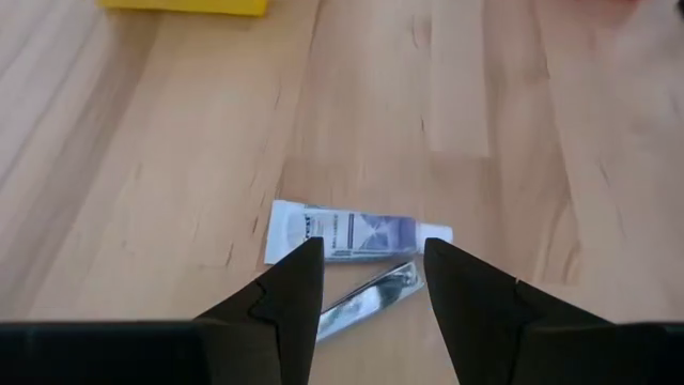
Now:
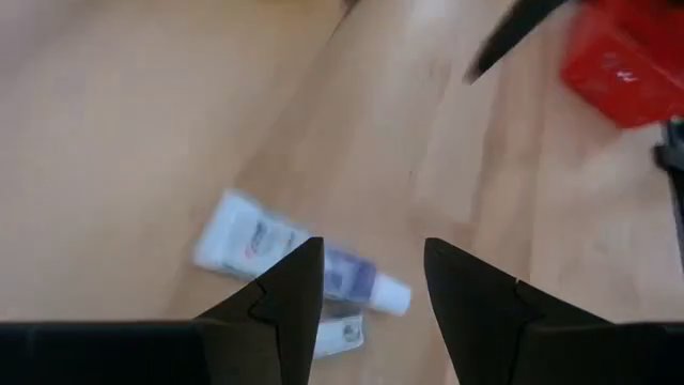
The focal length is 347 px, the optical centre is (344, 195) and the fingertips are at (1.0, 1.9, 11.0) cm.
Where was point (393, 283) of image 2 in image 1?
[434, 228]
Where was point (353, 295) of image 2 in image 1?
[400, 248]
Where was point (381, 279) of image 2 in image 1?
[421, 228]
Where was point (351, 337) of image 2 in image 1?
[410, 283]
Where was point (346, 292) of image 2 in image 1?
[394, 247]
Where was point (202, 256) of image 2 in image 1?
[270, 257]
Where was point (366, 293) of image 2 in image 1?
[411, 243]
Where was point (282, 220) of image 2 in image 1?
[325, 206]
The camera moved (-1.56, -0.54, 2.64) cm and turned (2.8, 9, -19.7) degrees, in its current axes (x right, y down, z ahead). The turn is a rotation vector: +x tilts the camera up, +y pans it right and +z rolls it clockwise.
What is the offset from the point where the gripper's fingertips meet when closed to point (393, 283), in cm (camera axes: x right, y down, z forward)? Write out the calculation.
Match in image 1: (434, 228)
Lens distortion: small
Corrected for the turn = (434, 228) rotated by (-2.8, -9, 19.7) degrees = (360, 263)
Parallax in x = 360 - 393 = -33 px
Pixels from centre = 360 - 344 = 16 px
Depth = (focal length * move right - pixels from centre * move ahead) / parallax = (347 * (-1.56) - 16 * 2.64) / (-33) = (-541.32 - 42.24) / (-33) = -583.56 / (-33) = 17.7 cm
Right of the camera = (x - centre x) * depth / focal length = (393 - 344) * 17.7 / 347 = 2.5 cm
Down from the camera = (y - centre y) * depth / focal length = (283 - 195) * 17.7 / 347 = 4.5 cm
Offset = (right, down, depth) - fingertips = (2.5, 4.5, 17.7) - (1.0, 1.9, 11.0) = (1.5, 2.6, 6.7) cm
Between the fingers? no
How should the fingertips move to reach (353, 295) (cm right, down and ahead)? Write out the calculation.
Match in image 1: (400, 248)
Lens distortion: small
Corrected for the turn = (400, 248) rotated by (-2.8, -9, 19.7) degrees = (322, 271)
Parallax in x = 322 - 353 = -31 px
Pixels from centre = 322 - 344 = -22 px
Depth = (focal length * move right - pixels from centre * move ahead) / parallax = (347 * (-1.56) - (-22) * 2.64) / (-31) = (-541.32 - (-58.08)) / (-31) = -483.24 / (-31) = 15.6 cm
Right of the camera = (x - centre x) * depth / focal length = (353 - 344) * 15.6 / 347 = 0.4 cm
Down from the camera = (y - centre y) * depth / focal length = (295 - 195) * 15.6 / 347 = 4.5 cm
Offset = (right, down, depth) - fingertips = (0.4, 4.5, 15.6) - (1.0, 1.9, 11.0) = (-0.6, 2.6, 4.6) cm
Between the fingers? no
